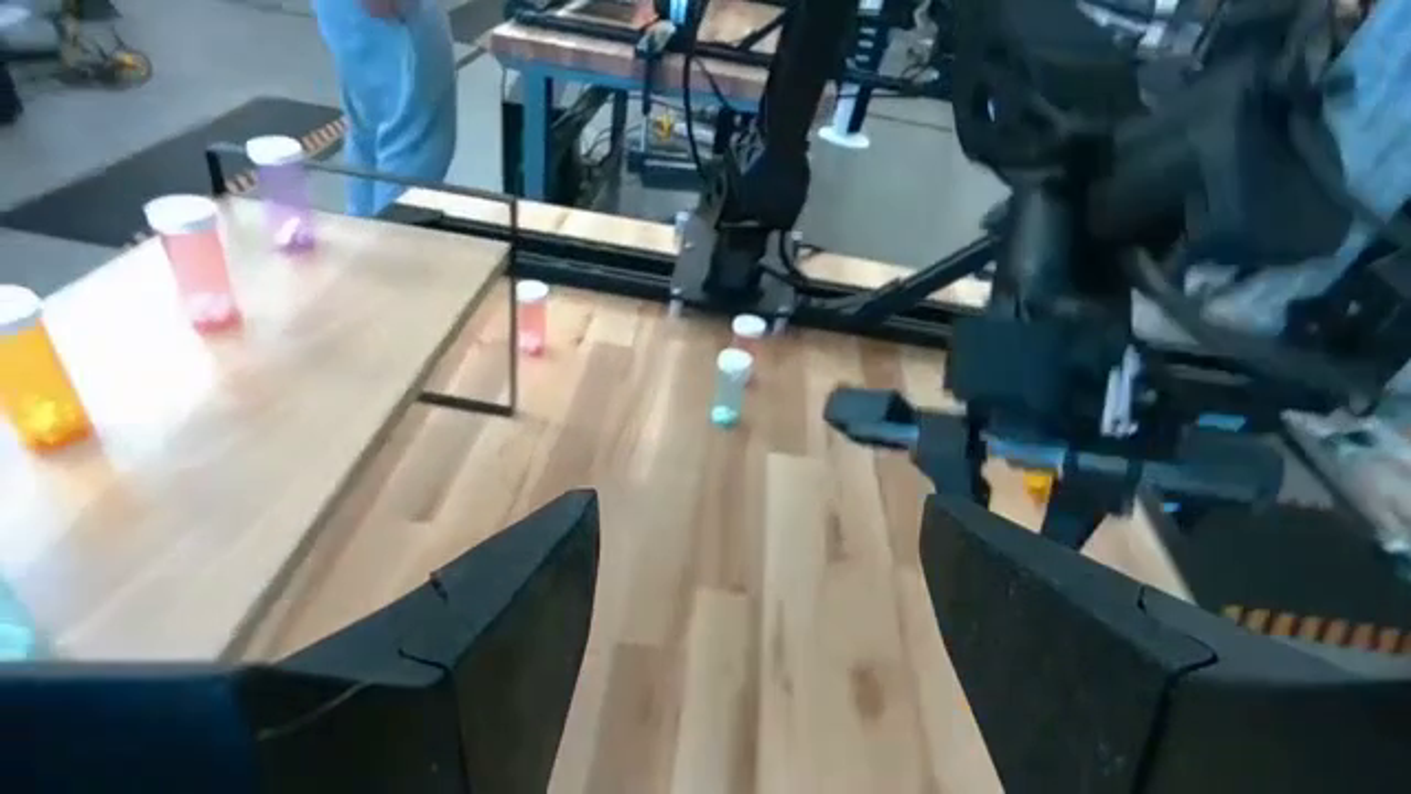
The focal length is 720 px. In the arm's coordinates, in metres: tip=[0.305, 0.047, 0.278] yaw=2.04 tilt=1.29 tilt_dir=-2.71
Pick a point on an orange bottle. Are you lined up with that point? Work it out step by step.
Orange bottle: pixel (40, 406)
Where the gripper would land if lowered vertically: below the picture
Offset right in the picture ~ -0.263 m
Offset up in the picture ~ 0.148 m
Picture right, in the arm's axes = (cos(yaw), sin(yaw)) = (cos(2.04), sin(2.04)) = (-0.452, 0.892)
Picture up, in the arm's axes = (-sin(yaw), cos(yaw)) = (-0.892, -0.452)
Move = offset right * picture right + offset up * picture up = -0.263 * (-0.452, 0.892) + 0.148 * (-0.892, -0.452) = (-0.013, -0.301) m
Target = tip + move = (0.305, 0.047) + (-0.013, -0.301) = (0.292, -0.254) m
Length of the move = sqrt((-0.013)**2 + (-0.301)**2) = 0.301 m
Lined up (within 0.02 m)? 0.301 >= 0.02, so no
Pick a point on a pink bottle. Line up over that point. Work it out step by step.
Pink bottle: pixel (184, 217)
Where the gripper would land if lowered vertically: below the picture
Offset right in the picture ~ -0.254 m
Offset up in the picture ~ 0.246 m
Picture right, in the arm's axes = (cos(yaw), sin(yaw)) = (cos(2.04), sin(2.04)) = (-0.452, 0.892)
Picture up, in the arm's axes = (-sin(yaw), cos(yaw)) = (-0.892, -0.452)
Move = offset right * picture right + offset up * picture up = -0.254 * (-0.452, 0.892) + 0.246 * (-0.892, -0.452) = (-0.105, -0.338) m
Target = tip + move = (0.305, 0.047) + (-0.105, -0.338) = (0.200, -0.291) m
Length of the move = sqrt((-0.105)**2 + (-0.338)**2) = 0.354 m
Already lined up (within 0.02 m)? 0.354 >= 0.02, so no
